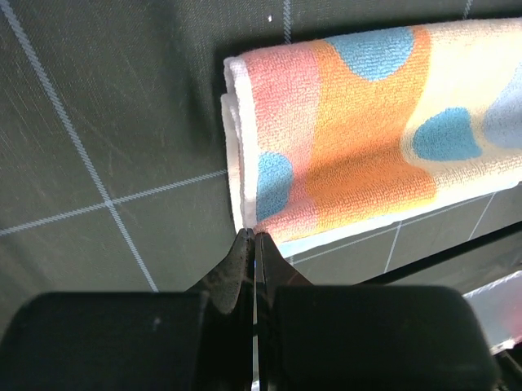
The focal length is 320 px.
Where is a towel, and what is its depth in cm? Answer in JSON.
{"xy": [360, 132], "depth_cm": 16.5}
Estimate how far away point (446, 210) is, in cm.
29.5
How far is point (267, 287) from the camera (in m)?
0.081
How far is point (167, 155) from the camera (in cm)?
16.4
